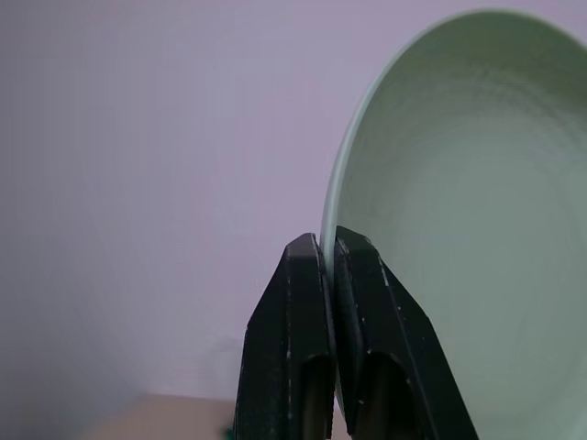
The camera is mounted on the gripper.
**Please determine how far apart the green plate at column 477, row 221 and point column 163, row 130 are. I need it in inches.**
31.0 inches

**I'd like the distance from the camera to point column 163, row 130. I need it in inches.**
31.9 inches

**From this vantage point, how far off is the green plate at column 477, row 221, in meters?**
0.137 meters

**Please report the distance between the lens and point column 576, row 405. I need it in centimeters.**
14.0 centimeters

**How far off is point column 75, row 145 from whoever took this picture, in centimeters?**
87.0 centimeters

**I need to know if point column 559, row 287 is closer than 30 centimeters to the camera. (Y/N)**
Y

